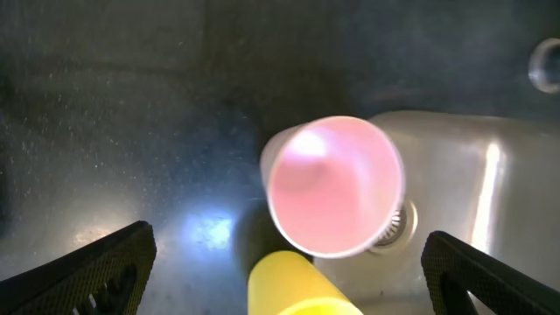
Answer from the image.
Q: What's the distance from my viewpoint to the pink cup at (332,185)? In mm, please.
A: 205 mm
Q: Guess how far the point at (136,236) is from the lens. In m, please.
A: 0.086 m
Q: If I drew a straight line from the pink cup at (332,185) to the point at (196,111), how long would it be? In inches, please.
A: 4.5 in
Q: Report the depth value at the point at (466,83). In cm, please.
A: 25.7 cm
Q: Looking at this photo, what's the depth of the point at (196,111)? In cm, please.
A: 20.8 cm
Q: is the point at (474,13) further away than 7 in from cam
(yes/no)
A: Yes
